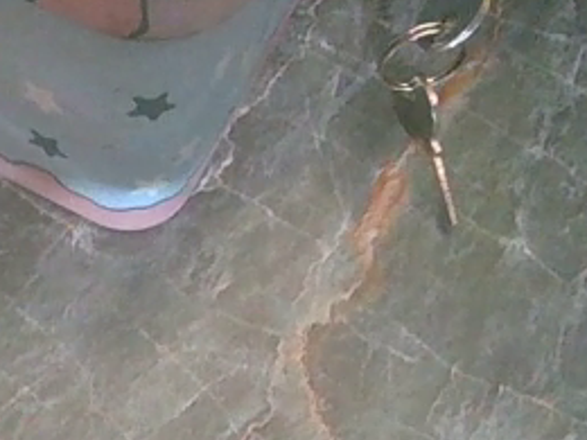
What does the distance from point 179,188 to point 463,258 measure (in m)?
0.053

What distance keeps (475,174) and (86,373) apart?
81 mm

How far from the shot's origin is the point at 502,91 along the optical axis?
0.183 meters

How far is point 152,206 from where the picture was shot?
15.1cm

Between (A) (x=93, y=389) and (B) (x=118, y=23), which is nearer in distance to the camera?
(B) (x=118, y=23)

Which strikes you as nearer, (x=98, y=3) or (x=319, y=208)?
(x=98, y=3)

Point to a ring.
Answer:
(423,59)

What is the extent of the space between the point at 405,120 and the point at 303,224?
30 millimetres

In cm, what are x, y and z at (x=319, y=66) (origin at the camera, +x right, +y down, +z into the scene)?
(0.5, -3.0, 17.7)

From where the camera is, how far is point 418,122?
16.7cm

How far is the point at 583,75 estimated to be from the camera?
18.8 cm

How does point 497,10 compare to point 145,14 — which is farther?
point 497,10

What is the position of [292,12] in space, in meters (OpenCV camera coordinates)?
(-0.001, -0.041, 0.178)

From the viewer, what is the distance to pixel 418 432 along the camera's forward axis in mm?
150

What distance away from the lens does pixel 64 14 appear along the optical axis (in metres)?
0.101

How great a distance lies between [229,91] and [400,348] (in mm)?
52

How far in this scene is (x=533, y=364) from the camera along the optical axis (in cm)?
15.9

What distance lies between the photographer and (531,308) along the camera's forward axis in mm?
164
